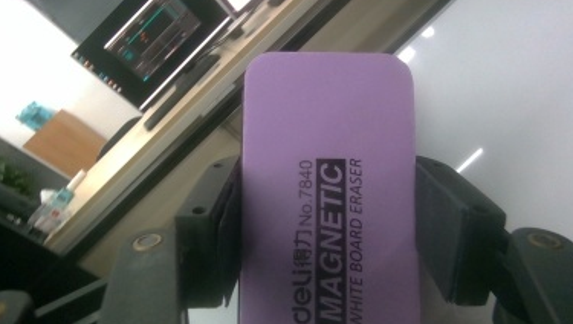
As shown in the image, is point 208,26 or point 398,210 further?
point 208,26

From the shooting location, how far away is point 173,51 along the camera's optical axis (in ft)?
5.48

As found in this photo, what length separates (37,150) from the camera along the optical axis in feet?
16.29

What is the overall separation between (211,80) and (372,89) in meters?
1.33

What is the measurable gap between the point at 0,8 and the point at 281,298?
18.617ft

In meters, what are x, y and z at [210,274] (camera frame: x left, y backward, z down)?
(0.017, -0.073, 0.025)

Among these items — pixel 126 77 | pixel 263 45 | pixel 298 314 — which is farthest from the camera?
pixel 126 77

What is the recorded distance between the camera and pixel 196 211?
0.07 m

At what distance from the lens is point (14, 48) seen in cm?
432.3

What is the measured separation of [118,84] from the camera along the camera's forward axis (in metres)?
1.64

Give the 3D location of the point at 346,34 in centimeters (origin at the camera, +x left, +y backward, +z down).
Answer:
(-23.2, -127.6, -49.7)

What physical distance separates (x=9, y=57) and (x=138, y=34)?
410.5 centimetres

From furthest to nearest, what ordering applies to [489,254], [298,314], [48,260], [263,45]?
[263,45]
[48,260]
[298,314]
[489,254]

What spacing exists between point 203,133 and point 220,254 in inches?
49.01

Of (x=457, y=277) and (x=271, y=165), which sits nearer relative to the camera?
(x=457, y=277)

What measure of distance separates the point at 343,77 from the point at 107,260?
1.32 meters

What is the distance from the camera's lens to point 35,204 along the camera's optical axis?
1.85 meters

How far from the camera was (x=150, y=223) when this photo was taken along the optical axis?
1.40 m

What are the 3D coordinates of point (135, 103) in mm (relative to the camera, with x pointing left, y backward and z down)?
(776, -1703, -302)

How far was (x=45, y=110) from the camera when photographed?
477.8 cm

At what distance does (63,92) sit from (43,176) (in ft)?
4.76

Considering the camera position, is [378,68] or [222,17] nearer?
[378,68]

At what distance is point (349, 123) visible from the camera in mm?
95
